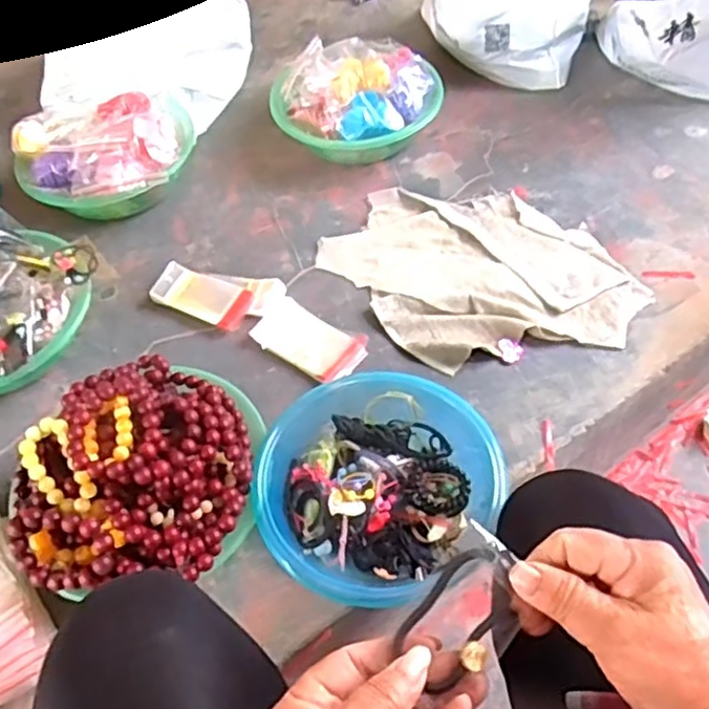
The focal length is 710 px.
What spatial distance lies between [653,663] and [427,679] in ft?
0.331

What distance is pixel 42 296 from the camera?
81.5cm

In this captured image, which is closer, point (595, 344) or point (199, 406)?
point (199, 406)

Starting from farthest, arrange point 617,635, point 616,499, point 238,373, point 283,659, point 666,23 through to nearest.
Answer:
1. point 666,23
2. point 238,373
3. point 283,659
4. point 616,499
5. point 617,635

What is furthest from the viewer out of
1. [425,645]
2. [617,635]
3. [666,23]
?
[666,23]

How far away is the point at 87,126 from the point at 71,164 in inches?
2.72

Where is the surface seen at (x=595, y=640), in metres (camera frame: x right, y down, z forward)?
(0.106, 0.126, 0.314)

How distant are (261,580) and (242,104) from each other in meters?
0.766

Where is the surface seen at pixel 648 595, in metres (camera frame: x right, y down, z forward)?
(0.130, 0.106, 0.315)

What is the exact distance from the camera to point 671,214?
944 millimetres

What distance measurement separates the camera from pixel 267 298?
0.865 m

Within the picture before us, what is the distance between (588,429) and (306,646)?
0.365m

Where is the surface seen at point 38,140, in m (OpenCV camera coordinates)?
(-0.415, -0.282, 0.938)

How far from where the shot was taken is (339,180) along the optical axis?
1.020m

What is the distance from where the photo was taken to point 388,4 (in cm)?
131.0

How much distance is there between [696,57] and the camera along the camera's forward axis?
1008 mm

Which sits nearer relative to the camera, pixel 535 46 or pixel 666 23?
pixel 666 23

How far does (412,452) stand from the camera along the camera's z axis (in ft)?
2.352

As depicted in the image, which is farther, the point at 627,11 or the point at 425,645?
the point at 627,11

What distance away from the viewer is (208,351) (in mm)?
837

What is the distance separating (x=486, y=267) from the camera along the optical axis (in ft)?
2.914

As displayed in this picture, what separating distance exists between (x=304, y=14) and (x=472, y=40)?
0.372 meters

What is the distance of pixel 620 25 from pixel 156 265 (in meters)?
0.762
